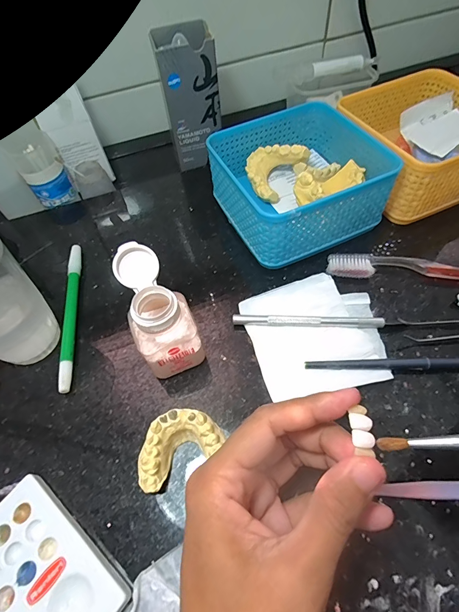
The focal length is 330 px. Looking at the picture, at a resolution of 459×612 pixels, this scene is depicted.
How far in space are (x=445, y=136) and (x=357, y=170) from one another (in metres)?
0.090

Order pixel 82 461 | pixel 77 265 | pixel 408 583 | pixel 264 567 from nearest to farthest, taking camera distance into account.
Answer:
pixel 264 567
pixel 408 583
pixel 82 461
pixel 77 265

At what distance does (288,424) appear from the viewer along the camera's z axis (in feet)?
0.502

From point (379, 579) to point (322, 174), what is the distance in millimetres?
316

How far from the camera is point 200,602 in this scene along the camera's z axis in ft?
0.415

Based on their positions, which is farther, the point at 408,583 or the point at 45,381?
the point at 45,381

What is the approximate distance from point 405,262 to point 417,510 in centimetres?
18.4

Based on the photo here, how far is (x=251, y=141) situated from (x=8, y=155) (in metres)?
0.247

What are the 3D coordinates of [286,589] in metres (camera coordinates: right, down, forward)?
(0.021, 0.103, 0.119)

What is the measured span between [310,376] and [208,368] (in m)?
0.075

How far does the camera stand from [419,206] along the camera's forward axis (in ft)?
0.967

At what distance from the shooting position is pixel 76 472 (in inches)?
8.46

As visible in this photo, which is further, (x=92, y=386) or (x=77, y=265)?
(x=77, y=265)

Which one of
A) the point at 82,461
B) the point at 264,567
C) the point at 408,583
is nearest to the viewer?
the point at 264,567

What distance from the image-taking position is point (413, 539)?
18.3cm

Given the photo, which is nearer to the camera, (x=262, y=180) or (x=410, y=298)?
(x=410, y=298)

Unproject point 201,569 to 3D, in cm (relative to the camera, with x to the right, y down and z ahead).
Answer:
(-1.1, 10.5, 13.2)

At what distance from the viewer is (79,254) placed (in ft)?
1.029

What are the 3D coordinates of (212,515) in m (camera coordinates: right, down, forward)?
(-0.007, 0.090, 0.140)

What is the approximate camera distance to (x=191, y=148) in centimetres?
36.7

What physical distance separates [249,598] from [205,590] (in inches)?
0.71

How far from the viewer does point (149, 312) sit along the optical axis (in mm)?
239

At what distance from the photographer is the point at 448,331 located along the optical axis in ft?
0.808
